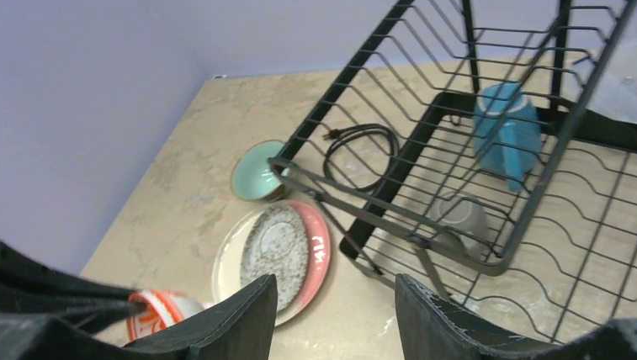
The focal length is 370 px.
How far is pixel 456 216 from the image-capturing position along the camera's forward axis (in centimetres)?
40.2

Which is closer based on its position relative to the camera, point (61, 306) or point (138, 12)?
point (61, 306)

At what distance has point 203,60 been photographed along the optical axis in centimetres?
96.9

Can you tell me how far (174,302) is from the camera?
29.7 centimetres

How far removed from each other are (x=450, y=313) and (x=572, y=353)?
0.179 ft

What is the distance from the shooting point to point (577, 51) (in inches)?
20.61

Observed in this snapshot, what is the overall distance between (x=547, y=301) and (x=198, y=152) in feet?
2.348

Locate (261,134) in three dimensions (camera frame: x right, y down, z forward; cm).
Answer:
(-11.8, -9.5, 76.9)

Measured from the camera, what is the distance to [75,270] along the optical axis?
2.599 ft

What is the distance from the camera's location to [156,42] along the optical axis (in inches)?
35.39

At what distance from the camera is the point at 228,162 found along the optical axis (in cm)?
76.4

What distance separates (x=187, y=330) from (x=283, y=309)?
1.477 ft

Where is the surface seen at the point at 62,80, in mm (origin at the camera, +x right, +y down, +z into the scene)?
(-504, -197, 746)

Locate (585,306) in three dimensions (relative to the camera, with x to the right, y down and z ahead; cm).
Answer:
(27.0, 12.8, 34.9)

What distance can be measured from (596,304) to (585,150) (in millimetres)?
190

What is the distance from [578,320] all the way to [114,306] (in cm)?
43.5

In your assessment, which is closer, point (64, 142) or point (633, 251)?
point (633, 251)

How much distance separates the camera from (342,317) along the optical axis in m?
0.479

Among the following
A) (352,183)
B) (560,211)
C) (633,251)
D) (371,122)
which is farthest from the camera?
(371,122)

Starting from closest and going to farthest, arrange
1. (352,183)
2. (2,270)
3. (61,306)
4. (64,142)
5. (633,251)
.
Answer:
(2,270)
(61,306)
(633,251)
(352,183)
(64,142)

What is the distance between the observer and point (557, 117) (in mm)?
428

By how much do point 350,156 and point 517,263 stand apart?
1.036 ft
